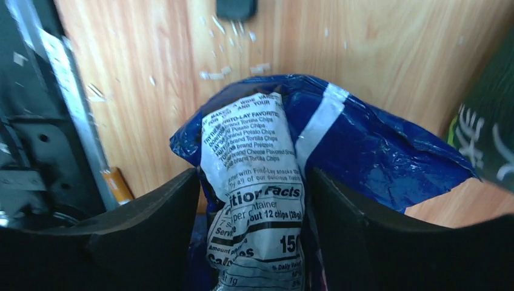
How far does the camera sit from the crumpled blue chip bag seen at x=254, y=182? About 4 inches
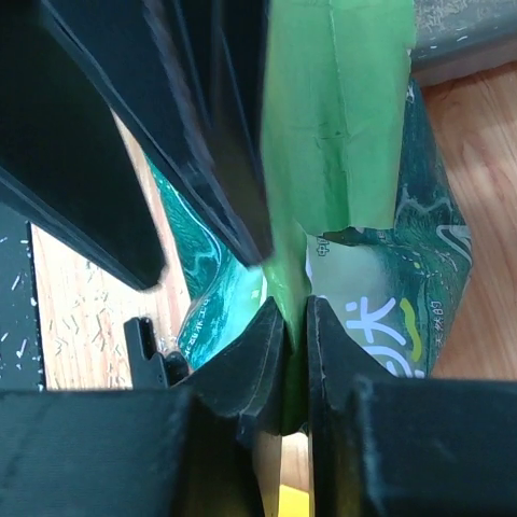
How far does the camera sit from the litter box seen at x=511, y=26? About 9 inches
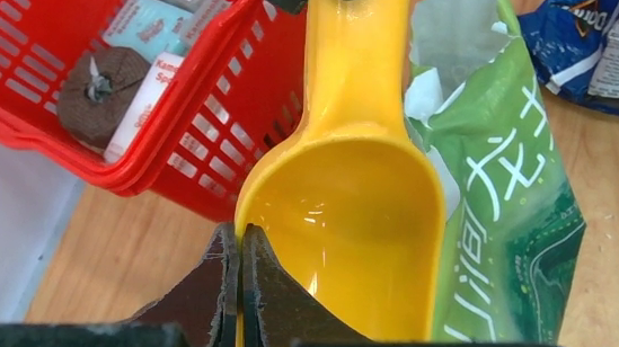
How far does the camera sit from the glossy yellow plastic scoop seen at x=345, y=231? About 6 inches
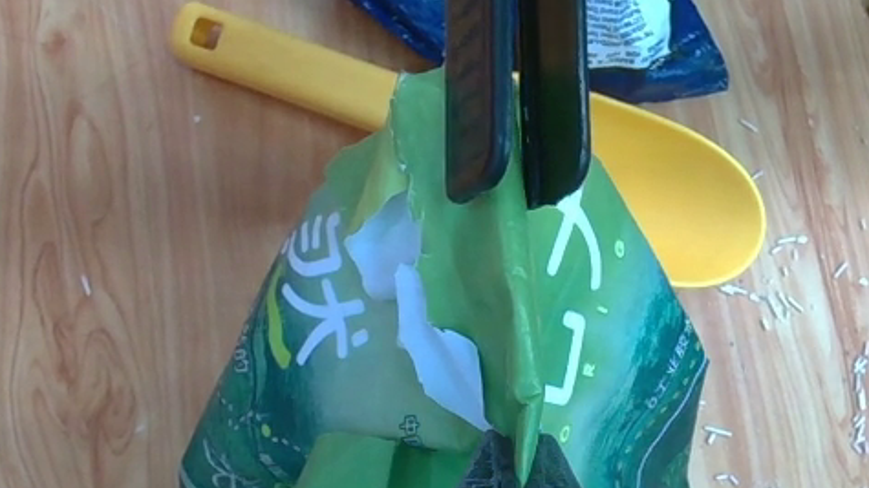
How far does the camera sit from the green bag seen at x=341, y=370? About 6 inches
